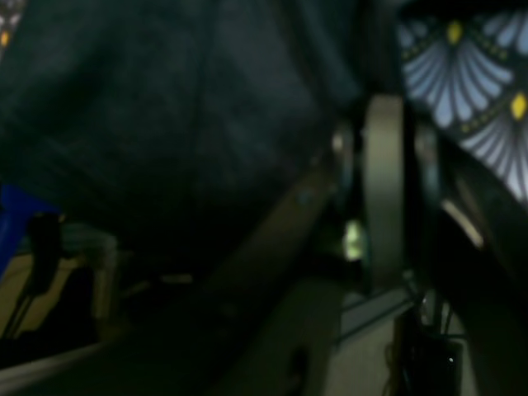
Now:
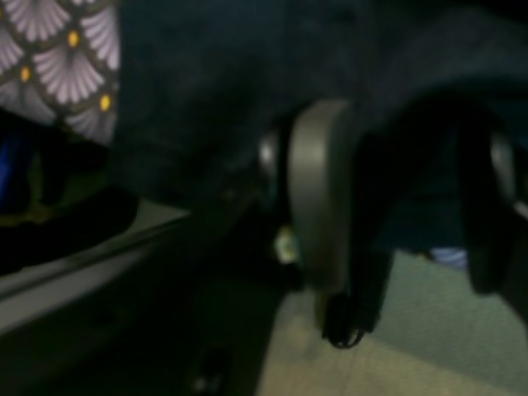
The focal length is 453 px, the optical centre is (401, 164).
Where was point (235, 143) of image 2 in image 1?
[157, 135]
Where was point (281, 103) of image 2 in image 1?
[197, 80]
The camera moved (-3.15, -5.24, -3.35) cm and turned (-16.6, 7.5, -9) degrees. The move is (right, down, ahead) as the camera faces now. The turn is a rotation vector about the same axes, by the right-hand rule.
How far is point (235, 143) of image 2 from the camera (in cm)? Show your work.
In image 1: (157, 135)
Lens distortion: small
With the camera's turn undone = (157, 135) rotated by (16.6, -7.5, 9) degrees = (70, -63)
Shift in y = -63 − 143 = -206 px
Pixels from centre = -63 − 164 = -227 px
Depth = (focal length × move down − pixels from centre × move ahead) / shift = (453 × (-5.24) − (-227) × (-3.35)) / (-206) = (-2373.72 − 760.45) / (-206) = -3134.17 / (-206) = 15.2 cm
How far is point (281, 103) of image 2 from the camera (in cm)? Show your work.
In image 1: (197, 80)
Lens distortion: small
With the camera's turn undone = (197, 80) rotated by (16.6, -7.5, 9) degrees = (121, -125)
Shift in y = -125 − 103 = -228 px
Pixels from centre = -125 − 164 = -289 px
Depth = (focal length × move down − pixels from centre × move ahead) / shift = (453 × (-5.24) − (-289) × (-3.35)) / (-228) = (-2373.72 − 968.15) / (-228) = -3341.87 / (-228) = 14.7 cm
